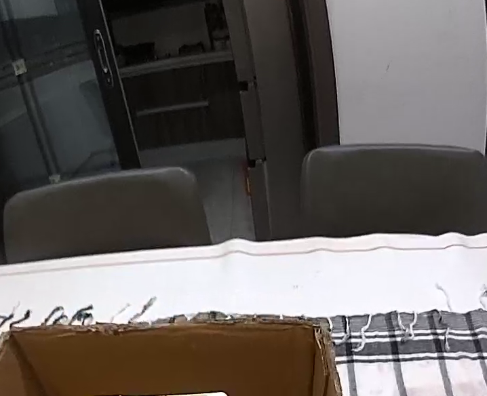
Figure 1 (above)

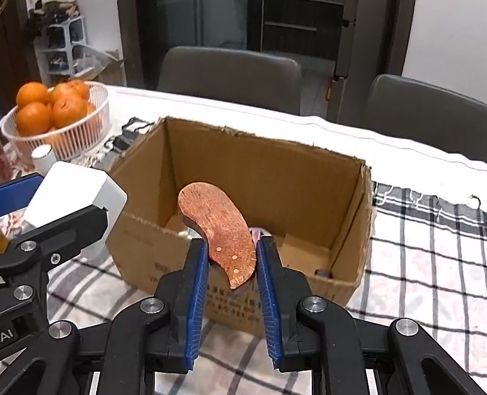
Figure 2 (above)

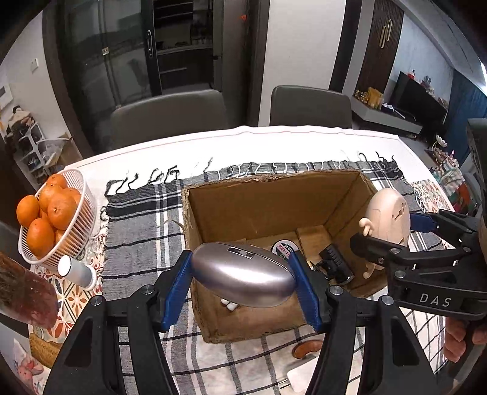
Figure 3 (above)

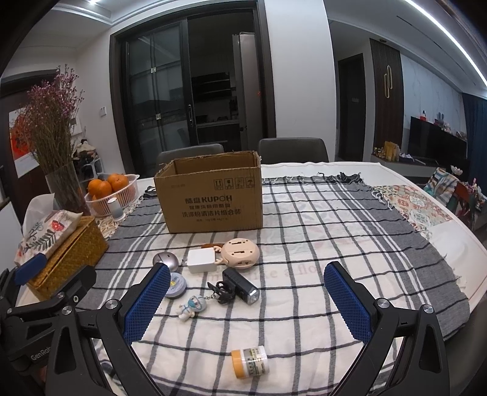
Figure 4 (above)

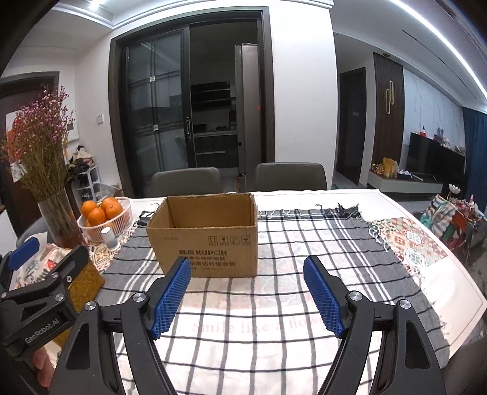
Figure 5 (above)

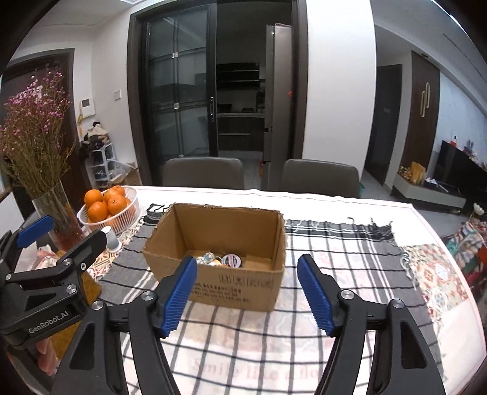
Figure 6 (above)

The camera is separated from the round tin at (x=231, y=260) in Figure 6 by sixteen inches.
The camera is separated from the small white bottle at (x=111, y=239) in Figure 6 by seventeen inches.
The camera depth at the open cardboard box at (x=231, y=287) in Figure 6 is eleven inches.
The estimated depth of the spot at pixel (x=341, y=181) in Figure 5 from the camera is one hundred twenty inches.
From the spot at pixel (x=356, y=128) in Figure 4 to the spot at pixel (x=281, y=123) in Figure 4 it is eighty-three inches.
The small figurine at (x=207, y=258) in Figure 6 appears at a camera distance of sixteen inches.
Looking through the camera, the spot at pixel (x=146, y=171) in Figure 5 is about sixty-eight inches away.
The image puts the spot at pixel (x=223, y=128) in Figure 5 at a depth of one hundred thirty-eight inches.
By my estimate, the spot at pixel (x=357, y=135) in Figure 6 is fifty inches from the camera.
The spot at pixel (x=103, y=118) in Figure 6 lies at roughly fifty-three inches from the camera.
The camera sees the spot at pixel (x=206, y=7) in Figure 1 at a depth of one hundred thirty inches.
